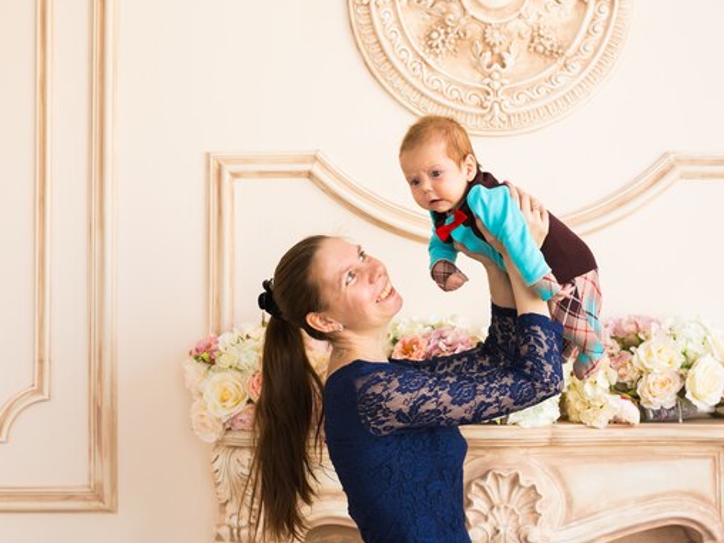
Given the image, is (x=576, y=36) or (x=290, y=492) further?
(x=576, y=36)

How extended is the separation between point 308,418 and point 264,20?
1.49 metres

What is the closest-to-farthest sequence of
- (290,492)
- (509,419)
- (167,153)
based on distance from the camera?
(290,492) → (509,419) → (167,153)

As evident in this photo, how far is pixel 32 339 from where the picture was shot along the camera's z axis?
3043 mm

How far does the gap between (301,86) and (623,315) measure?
118 cm

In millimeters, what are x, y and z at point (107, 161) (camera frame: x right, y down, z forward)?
(-766, -330, 3017)

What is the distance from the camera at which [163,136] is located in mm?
3042

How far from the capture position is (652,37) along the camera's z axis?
2995mm

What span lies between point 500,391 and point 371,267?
34 cm

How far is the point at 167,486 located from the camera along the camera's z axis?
9.87 ft

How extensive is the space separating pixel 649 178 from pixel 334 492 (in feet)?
4.25

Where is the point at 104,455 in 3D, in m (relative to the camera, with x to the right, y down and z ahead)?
(-0.77, 0.55, 2.99)

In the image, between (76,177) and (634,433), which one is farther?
(76,177)

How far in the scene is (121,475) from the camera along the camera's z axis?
3014mm

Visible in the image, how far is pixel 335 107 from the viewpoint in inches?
119

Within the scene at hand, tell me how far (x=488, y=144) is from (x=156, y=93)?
102 centimetres

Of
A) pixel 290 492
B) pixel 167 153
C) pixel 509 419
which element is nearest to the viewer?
pixel 290 492

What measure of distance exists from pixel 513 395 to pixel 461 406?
3.6 inches

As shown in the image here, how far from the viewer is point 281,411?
1.97 m

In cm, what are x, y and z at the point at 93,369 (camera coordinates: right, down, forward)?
(-81, 29, 301)

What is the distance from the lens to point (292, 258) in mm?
1865

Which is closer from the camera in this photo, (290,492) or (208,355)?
(290,492)

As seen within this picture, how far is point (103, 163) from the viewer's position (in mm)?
3021
